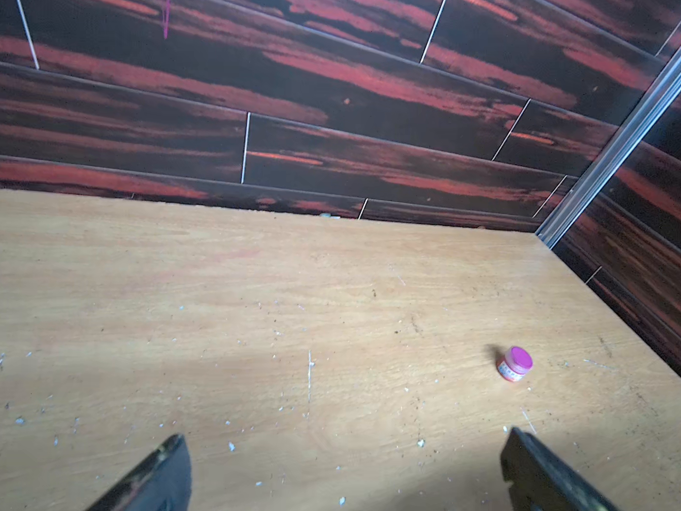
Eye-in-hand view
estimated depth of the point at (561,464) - 8 centimeters
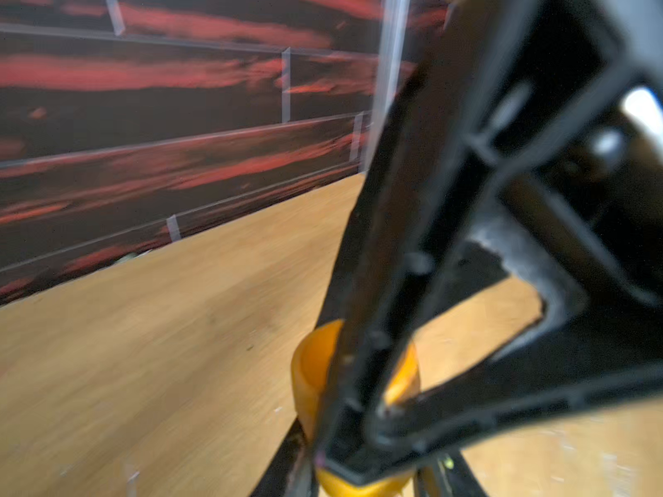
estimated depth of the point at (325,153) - 65 centimeters
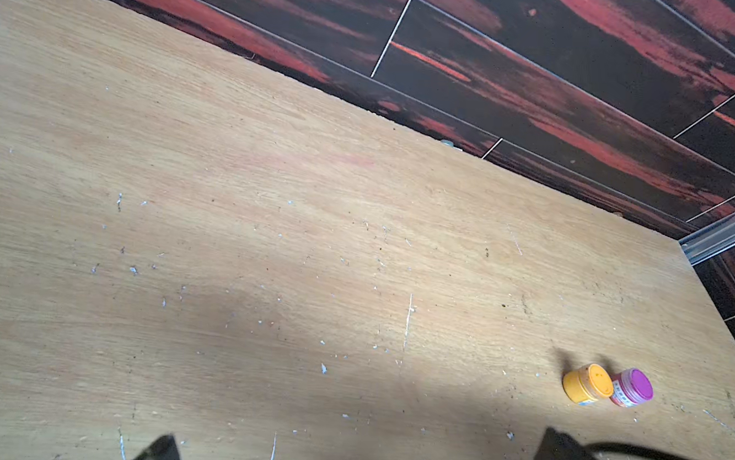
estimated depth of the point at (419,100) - 52 centimeters
